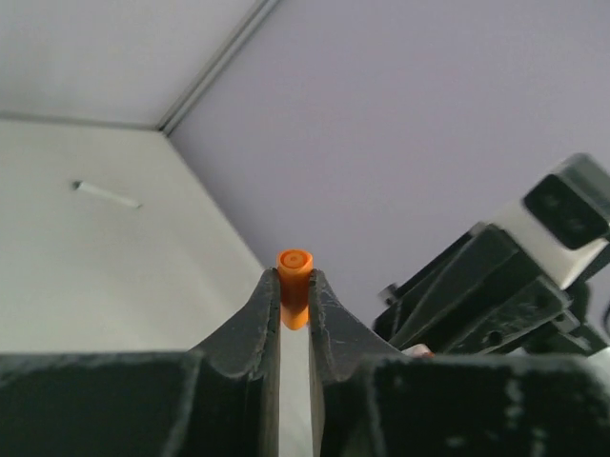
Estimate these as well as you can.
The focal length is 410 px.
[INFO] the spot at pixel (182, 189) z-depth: 32.6 in
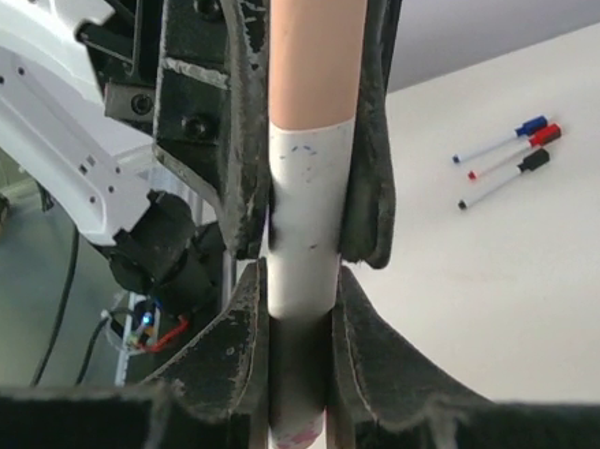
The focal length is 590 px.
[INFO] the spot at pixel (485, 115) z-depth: 26.1 in
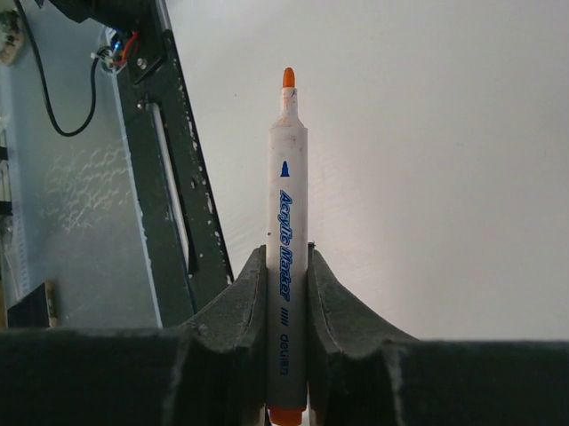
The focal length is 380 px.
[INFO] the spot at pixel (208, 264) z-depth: 16.6 in
